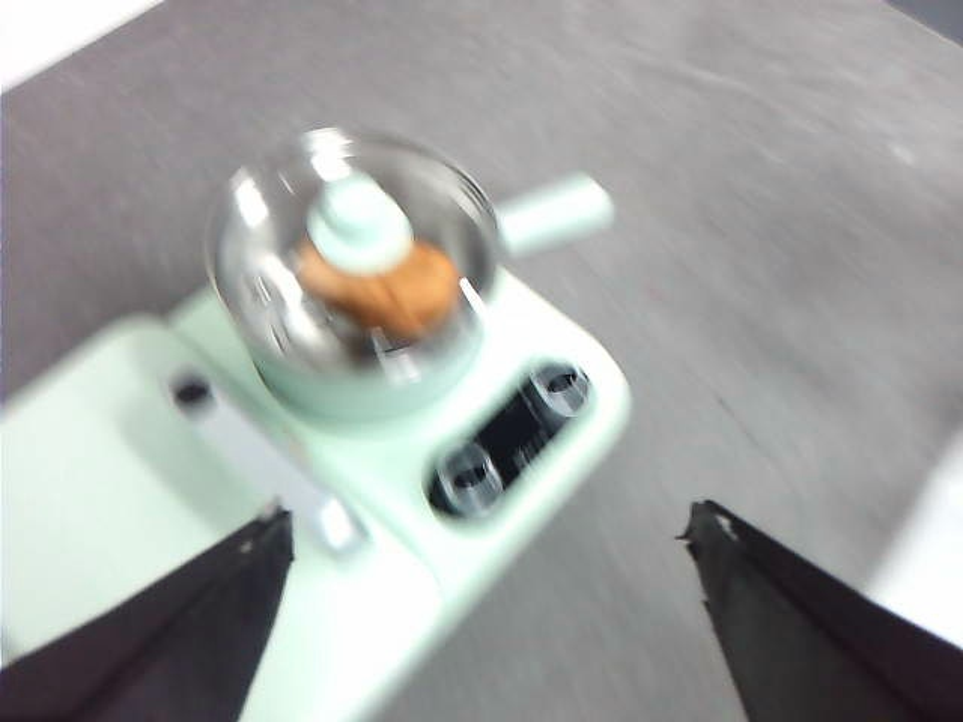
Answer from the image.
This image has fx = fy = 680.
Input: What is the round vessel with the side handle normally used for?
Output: Cooking food
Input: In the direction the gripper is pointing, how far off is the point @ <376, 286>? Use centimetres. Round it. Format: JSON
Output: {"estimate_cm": 24}
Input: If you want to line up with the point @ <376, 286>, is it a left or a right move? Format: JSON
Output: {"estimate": "left"}
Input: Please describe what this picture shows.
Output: A pale green toy-like cooking set with a lidded pot holding an orange-brown item stands on a grey surface, with two dark gripper fingers visible at the lower edge of the picture.
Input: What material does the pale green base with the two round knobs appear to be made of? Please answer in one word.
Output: Plastic
